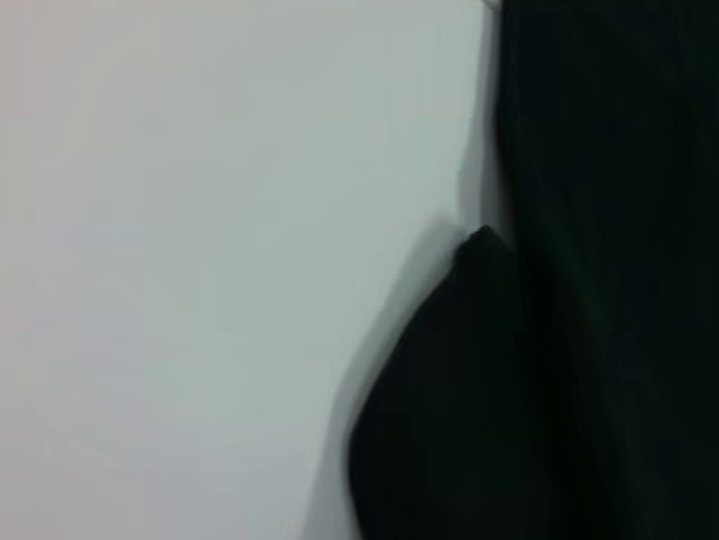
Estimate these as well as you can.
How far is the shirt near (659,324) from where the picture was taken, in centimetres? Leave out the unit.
34.4
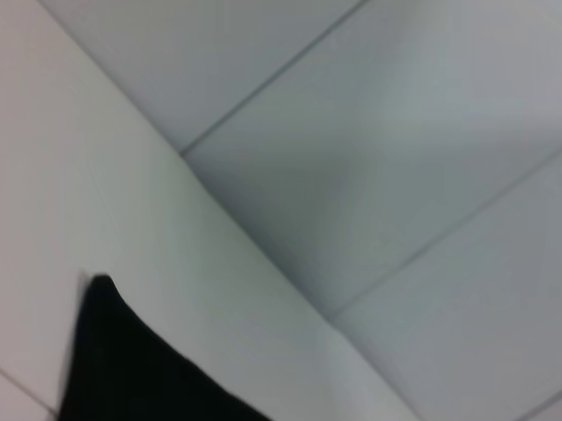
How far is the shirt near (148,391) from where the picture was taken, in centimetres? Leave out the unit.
40.5
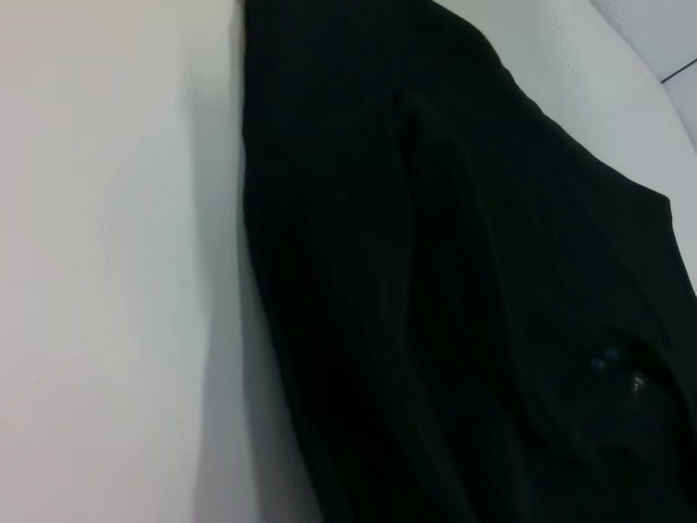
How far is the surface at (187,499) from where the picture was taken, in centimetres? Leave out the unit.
17.5
